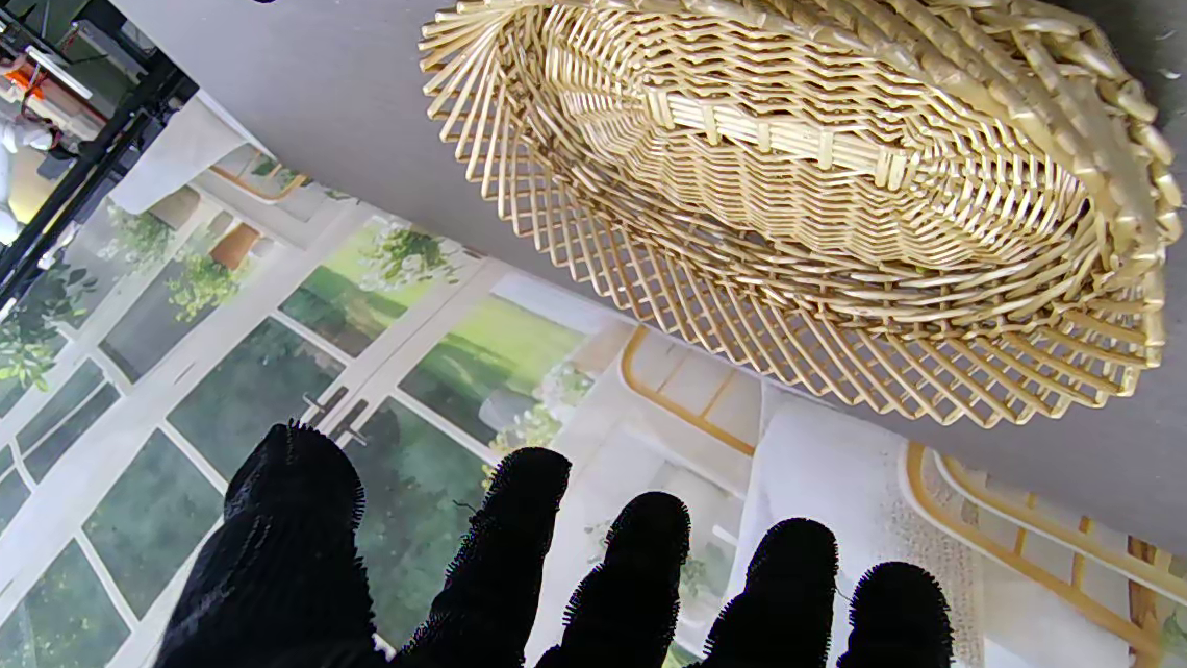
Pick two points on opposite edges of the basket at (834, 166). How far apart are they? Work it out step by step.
Actual size ≈ 28.9 cm
Edge pixels: (497, 203), (1180, 203)
Size in the image = 1180 - 497 = 683 px
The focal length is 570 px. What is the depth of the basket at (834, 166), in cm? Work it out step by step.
Distance = focal length × actual size / size in the image = 570 × 28.9 / 683 = 24.1 cm
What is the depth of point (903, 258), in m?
0.274
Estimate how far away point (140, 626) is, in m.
0.614
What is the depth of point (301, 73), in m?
0.570
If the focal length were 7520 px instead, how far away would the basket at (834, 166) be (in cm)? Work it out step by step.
Distance = focal length × actual size / size in the image = 7520 × 28.9 / 683 = 318.2 cm
